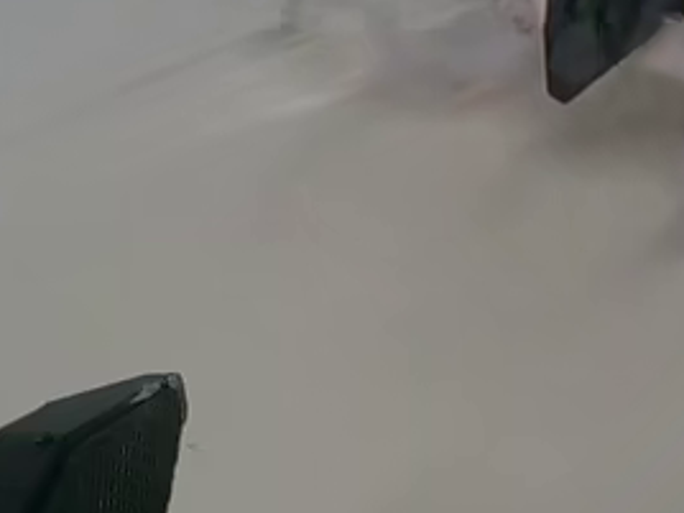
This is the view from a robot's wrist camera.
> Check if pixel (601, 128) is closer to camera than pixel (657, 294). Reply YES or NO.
NO.
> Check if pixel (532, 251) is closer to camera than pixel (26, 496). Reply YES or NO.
NO.
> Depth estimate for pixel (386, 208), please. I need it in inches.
The camera sees pixel (386, 208) at a depth of 9.6 in.
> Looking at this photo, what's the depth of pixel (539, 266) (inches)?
The distance between the camera and pixel (539, 266) comes out to 8.5 in.
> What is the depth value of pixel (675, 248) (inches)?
Measured from the camera, pixel (675, 248) is 8.4 in away.
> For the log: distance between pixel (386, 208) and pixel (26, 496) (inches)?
A string stretched from pixel (386, 208) to pixel (26, 496) would measure 7.0 in.
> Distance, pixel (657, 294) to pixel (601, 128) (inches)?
The 3D distance between pixel (657, 294) and pixel (601, 128) comes to 2.7 in.
